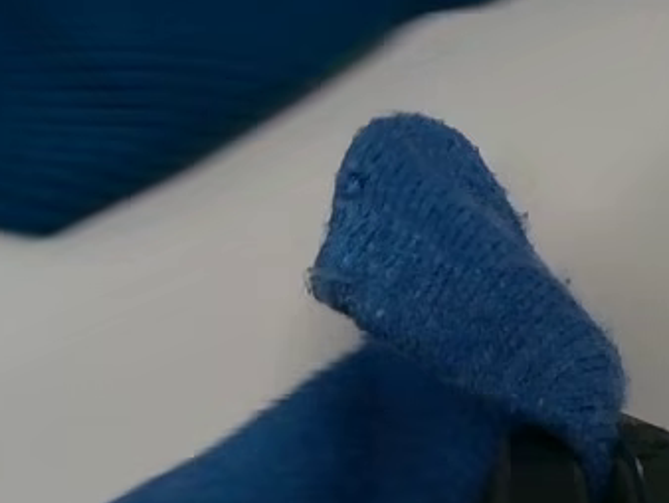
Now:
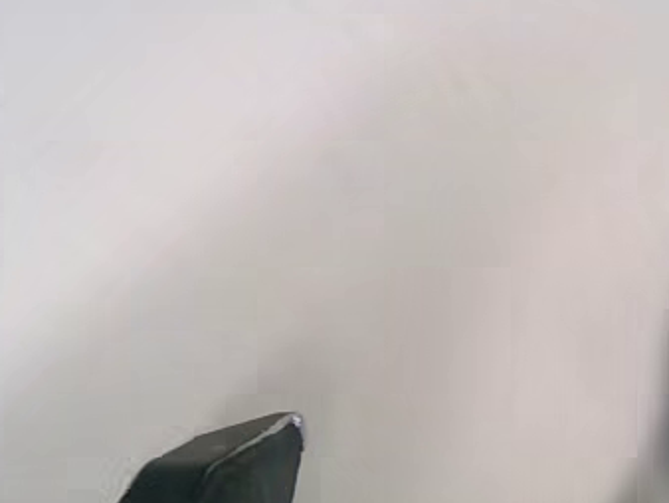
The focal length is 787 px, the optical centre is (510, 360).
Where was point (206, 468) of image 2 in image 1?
on the gripper
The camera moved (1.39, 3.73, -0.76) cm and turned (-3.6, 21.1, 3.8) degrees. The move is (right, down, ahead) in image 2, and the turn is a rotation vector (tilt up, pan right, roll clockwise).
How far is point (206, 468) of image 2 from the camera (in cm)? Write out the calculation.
In image 1: it moves with the camera, so can't triangulate
Depth: about 7.4 cm
